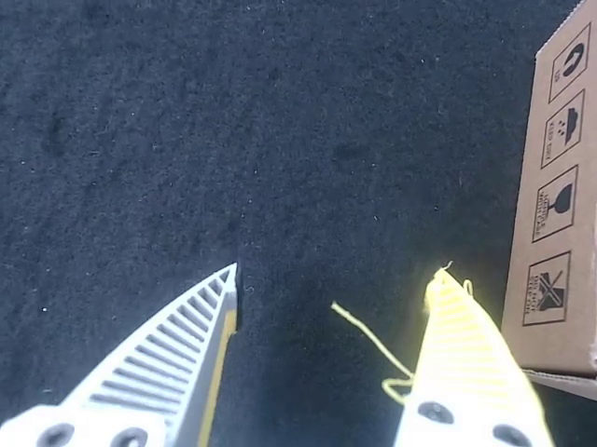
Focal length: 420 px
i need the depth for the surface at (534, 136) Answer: ~18.7 cm
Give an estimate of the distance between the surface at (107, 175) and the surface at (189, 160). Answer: ~3.4 cm
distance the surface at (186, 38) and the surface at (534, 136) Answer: ~16.4 cm
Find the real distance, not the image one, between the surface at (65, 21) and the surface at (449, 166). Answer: ~18.9 cm
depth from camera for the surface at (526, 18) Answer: ~21.5 cm
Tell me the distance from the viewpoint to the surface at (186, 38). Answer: ~20.0 cm
